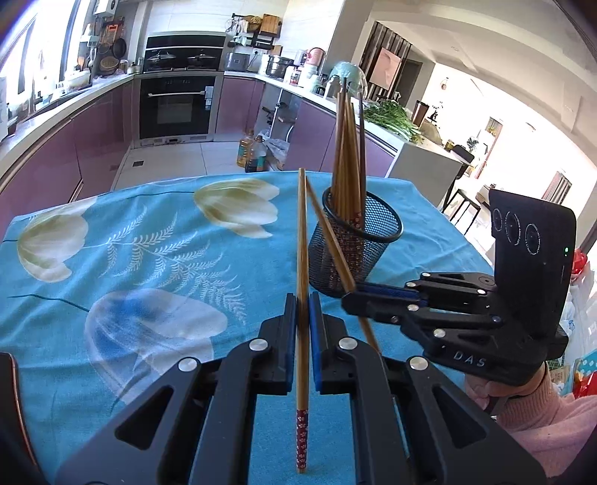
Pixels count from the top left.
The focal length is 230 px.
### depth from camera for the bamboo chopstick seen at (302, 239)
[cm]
That's 15.3 cm.

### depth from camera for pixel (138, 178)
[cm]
That's 143.5 cm.

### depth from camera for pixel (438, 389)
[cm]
That's 5.1 cm.

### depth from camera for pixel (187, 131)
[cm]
That's 195.2 cm.

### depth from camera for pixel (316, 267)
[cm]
That's 25.0 cm.

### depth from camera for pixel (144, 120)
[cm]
That's 161.2 cm.

